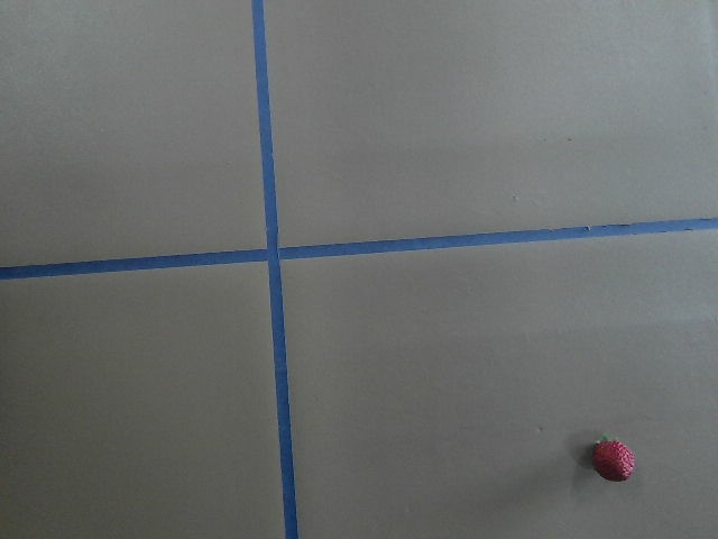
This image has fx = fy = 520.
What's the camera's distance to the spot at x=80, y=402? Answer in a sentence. The estimated depth of the spot at x=80, y=402 from the camera is 41.1 cm.
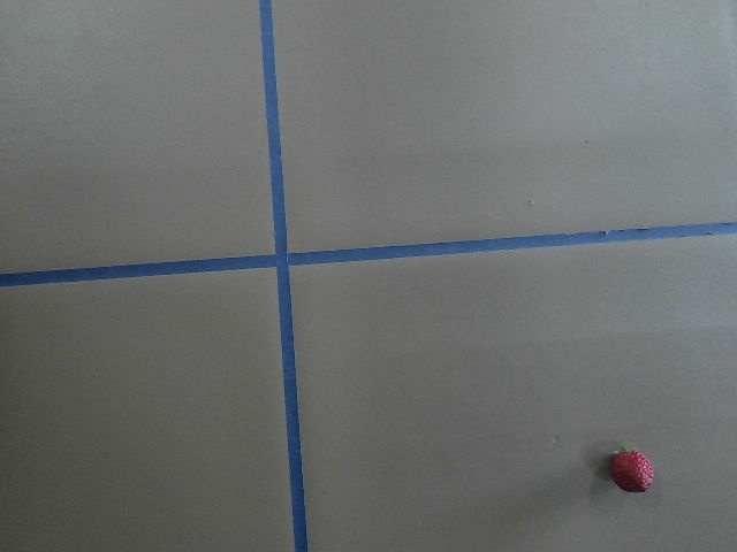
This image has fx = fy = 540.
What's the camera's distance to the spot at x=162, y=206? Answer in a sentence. The estimated depth of the spot at x=162, y=206 from the camera is 42.9 cm.
